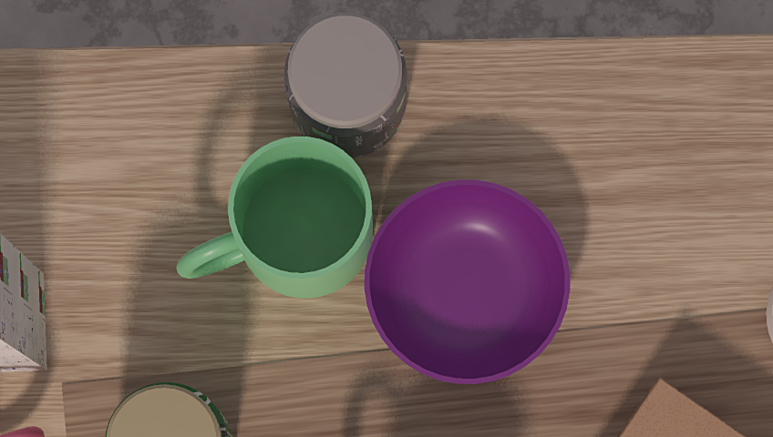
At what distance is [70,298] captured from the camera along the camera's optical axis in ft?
5.351

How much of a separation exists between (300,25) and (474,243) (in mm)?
864

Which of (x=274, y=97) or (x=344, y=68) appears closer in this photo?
(x=344, y=68)

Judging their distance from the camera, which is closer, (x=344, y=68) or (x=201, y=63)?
(x=344, y=68)

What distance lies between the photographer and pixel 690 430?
5.183 ft

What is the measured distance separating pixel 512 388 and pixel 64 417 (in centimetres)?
25.7

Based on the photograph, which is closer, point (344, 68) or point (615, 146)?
point (344, 68)

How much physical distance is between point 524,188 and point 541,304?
72mm

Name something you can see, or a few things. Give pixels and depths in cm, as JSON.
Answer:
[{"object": "jar", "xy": [346, 83], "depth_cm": 154.0}]

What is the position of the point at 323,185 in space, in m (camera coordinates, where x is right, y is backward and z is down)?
(-0.037, -1.635, -0.019)

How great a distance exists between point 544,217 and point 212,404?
21.8 cm

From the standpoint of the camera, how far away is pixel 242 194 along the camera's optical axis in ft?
5.173

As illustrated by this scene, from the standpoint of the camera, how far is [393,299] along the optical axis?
161.6cm

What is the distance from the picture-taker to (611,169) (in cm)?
164.0

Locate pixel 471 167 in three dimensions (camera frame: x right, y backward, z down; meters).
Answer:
(0.049, -1.640, -0.029)

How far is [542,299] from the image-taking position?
161.4cm

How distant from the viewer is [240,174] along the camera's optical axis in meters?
1.538

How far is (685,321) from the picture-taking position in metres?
1.626
